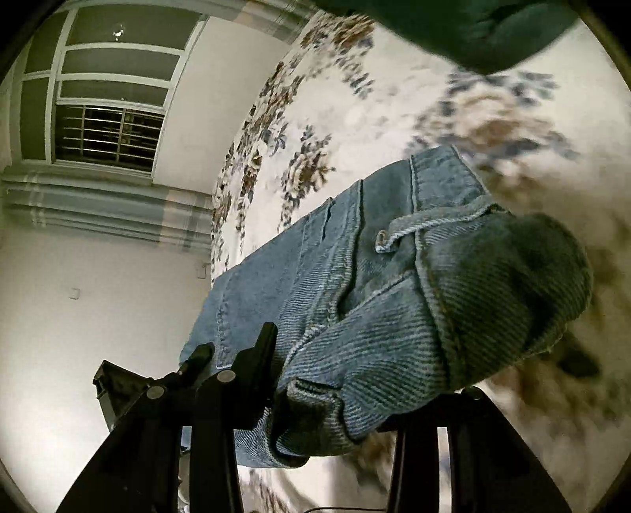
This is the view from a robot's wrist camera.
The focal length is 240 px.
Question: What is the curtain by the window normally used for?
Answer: Blocking light and giving privacy

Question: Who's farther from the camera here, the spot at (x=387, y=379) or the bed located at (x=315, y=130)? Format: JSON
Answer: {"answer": "bed located at (x=315, y=130)"}

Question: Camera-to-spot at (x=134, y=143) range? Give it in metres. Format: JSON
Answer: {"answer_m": 1.27}

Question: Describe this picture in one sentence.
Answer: Black gripper fingers are at a bunched-up piece of blue denim clothing over a floral-patterned sheet, with a curtained, barred window in the background.

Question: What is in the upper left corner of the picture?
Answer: It is a window with a white frame and bars.

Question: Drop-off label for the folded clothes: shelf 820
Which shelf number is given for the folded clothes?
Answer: Shelf 820

